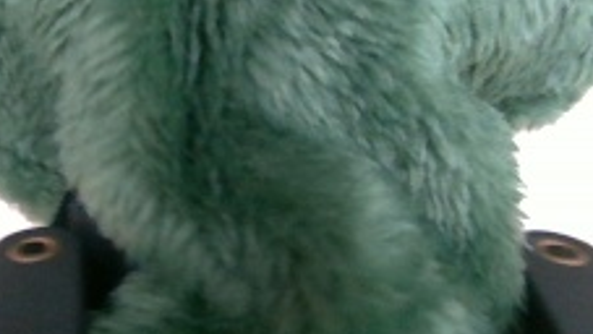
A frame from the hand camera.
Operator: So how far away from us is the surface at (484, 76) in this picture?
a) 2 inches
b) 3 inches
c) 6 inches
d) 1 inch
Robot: b) 3 inches
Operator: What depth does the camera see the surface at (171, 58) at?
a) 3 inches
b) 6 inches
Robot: a) 3 inches
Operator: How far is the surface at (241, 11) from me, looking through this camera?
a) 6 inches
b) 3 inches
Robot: b) 3 inches
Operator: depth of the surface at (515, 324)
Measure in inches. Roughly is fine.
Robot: 3 inches
